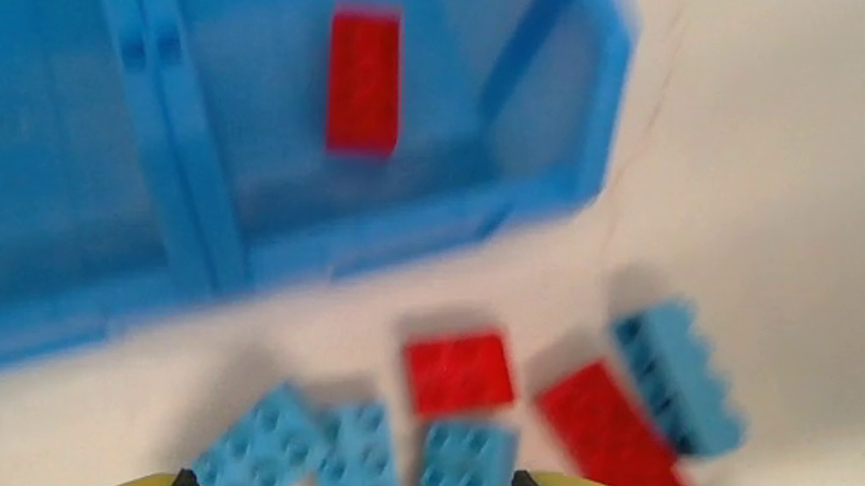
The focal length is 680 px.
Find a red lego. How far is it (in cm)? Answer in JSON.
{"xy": [364, 74], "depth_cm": 30.4}
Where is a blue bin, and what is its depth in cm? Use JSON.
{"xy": [61, 40], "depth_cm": 31.9}
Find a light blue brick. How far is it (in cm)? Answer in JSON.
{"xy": [276, 445], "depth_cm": 25.0}
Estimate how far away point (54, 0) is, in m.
0.325
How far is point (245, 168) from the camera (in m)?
0.311
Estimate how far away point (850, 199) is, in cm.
33.6
